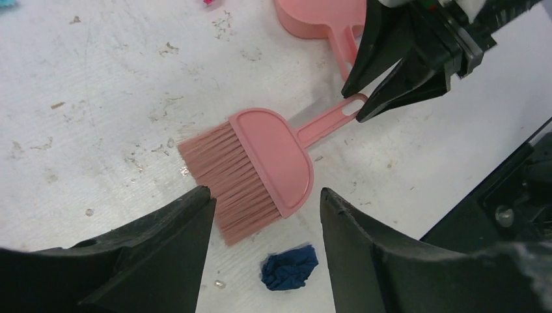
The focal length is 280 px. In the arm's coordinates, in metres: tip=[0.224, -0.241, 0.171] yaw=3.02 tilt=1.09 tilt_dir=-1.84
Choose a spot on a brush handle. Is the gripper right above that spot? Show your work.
Brush handle: at (332, 119)
Spot straight below the gripper: (235, 201)
Error right in the picture ~ 0.092 m
Error up in the picture ~ 0.082 m
Picture right, in the arm's axes = (cos(yaw), sin(yaw)) = (cos(3.02), sin(3.02)) = (-0.993, 0.121)
Picture up, in the arm's axes = (-sin(yaw), cos(yaw)) = (-0.121, -0.993)
Move = error right * picture right + error up * picture up = 0.092 * (-0.993, 0.121) + 0.082 * (-0.121, -0.993) = (-0.101, -0.070) m
Goal = tip + move = (0.224, -0.241) + (-0.101, -0.070) = (0.123, -0.311) m
Length of the move = sqrt((-0.101)**2 + (-0.070)**2) = 0.123 m
Lined up (within 0.02 m)? 0.123 >= 0.02, so no
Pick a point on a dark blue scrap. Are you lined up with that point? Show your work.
Dark blue scrap: at (288, 267)
Spot straight below the gripper: (235, 201)
Error right in the picture ~ 0.057 m
Error up in the picture ~ -0.067 m
Picture right, in the arm's axes = (cos(yaw), sin(yaw)) = (cos(3.02), sin(3.02)) = (-0.993, 0.121)
Picture up, in the arm's axes = (-sin(yaw), cos(yaw)) = (-0.121, -0.993)
Move = error right * picture right + error up * picture up = 0.057 * (-0.993, 0.121) + (-0.067) * (-0.121, -0.993) = (-0.048, 0.073) m
Goal = tip + move = (0.224, -0.241) + (-0.048, 0.073) = (0.176, -0.168) m
Length of the move = sqrt((-0.048)**2 + 0.073**2) = 0.087 m
Lined up (within 0.02 m)? 0.087 >= 0.02, so no
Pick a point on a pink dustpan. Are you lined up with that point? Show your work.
Pink dustpan: at (313, 19)
Spot straight below the gripper: (235, 201)
Error right in the picture ~ 0.083 m
Error up in the picture ~ 0.210 m
Picture right, in the arm's axes = (cos(yaw), sin(yaw)) = (cos(3.02), sin(3.02)) = (-0.993, 0.121)
Picture up, in the arm's axes = (-sin(yaw), cos(yaw)) = (-0.121, -0.993)
Move = error right * picture right + error up * picture up = 0.083 * (-0.993, 0.121) + 0.210 * (-0.121, -0.993) = (-0.108, -0.198) m
Goal = tip + move = (0.224, -0.241) + (-0.108, -0.198) = (0.116, -0.439) m
Length of the move = sqrt((-0.108)**2 + (-0.198)**2) = 0.226 m
Lined up (within 0.02 m)? 0.226 >= 0.02, so no
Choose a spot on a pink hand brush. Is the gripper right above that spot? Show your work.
Pink hand brush: at (248, 160)
Spot straight below the gripper: (235, 201)
Error right in the picture ~ 0.010 m
Error up in the picture ~ 0.039 m
Picture right, in the arm's axes = (cos(yaw), sin(yaw)) = (cos(3.02), sin(3.02)) = (-0.993, 0.121)
Picture up, in the arm's axes = (-sin(yaw), cos(yaw)) = (-0.121, -0.993)
Move = error right * picture right + error up * picture up = 0.010 * (-0.993, 0.121) + 0.039 * (-0.121, -0.993) = (-0.015, -0.038) m
Goal = tip + move = (0.224, -0.241) + (-0.015, -0.038) = (0.209, -0.279) m
Length of the move = sqrt((-0.015)**2 + (-0.038)**2) = 0.041 m
Lined up (within 0.02 m)? 0.041 >= 0.02, so no
